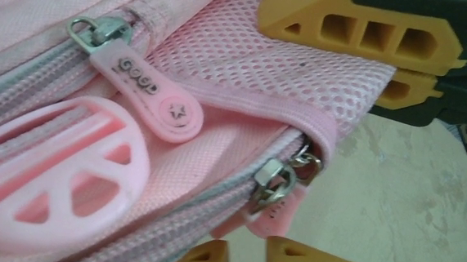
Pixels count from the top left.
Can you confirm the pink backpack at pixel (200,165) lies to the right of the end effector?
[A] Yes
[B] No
B
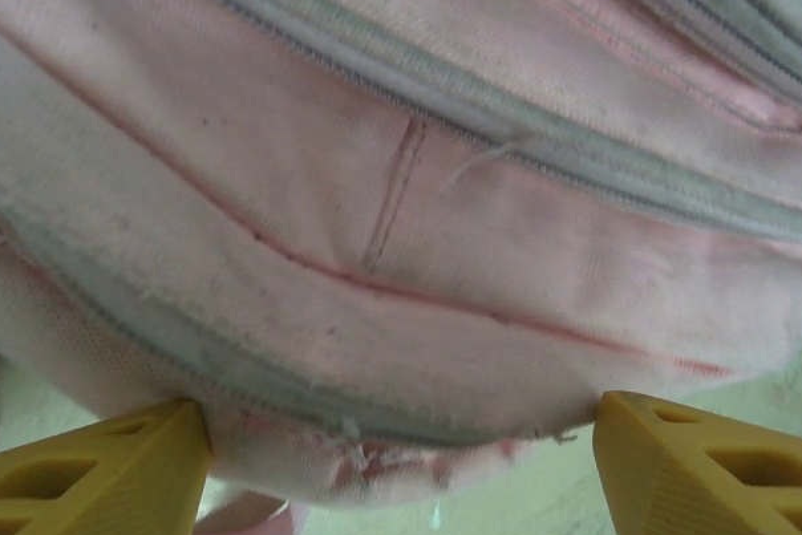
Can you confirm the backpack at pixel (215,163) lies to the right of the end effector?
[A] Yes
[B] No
B
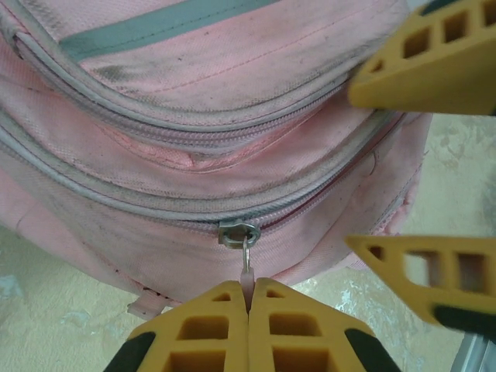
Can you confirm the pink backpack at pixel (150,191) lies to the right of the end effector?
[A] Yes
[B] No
B
